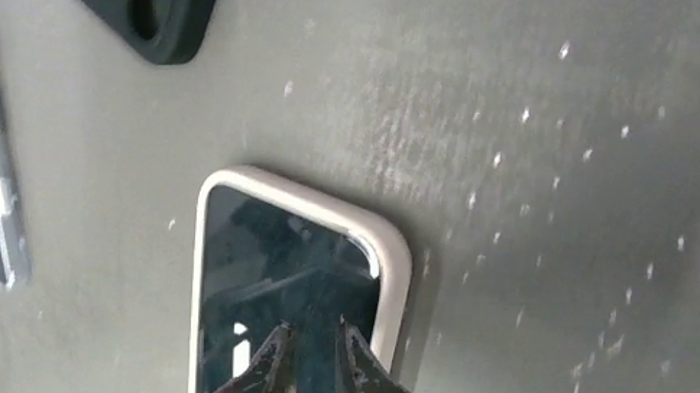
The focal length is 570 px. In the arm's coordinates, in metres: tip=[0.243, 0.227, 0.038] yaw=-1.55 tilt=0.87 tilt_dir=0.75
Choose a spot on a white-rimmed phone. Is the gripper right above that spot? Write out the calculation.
White-rimmed phone: at (288, 252)
Spot straight below the gripper: (370, 311)
Offset right in the image ≈ -0.021 m
Offset up in the image ≈ 0.017 m
Image right, in the arm's axes = (cos(yaw), sin(yaw)) = (cos(-1.55), sin(-1.55)) = (0.021, -1.000)
Image up, in the arm's axes = (-sin(yaw), cos(yaw)) = (1.000, 0.021)
Move = offset right × image right + offset up × image up = -0.021 × (0.021, -1.000) + 0.017 × (1.000, 0.021) = (0.017, 0.021) m
New position = tip + move = (0.243, 0.227) + (0.017, 0.021) = (0.260, 0.248) m
Distance to move = √(0.017² + 0.021²) = 0.027 m
Lined up (within 0.02 m)? 0.027 ≥ 0.02, so no
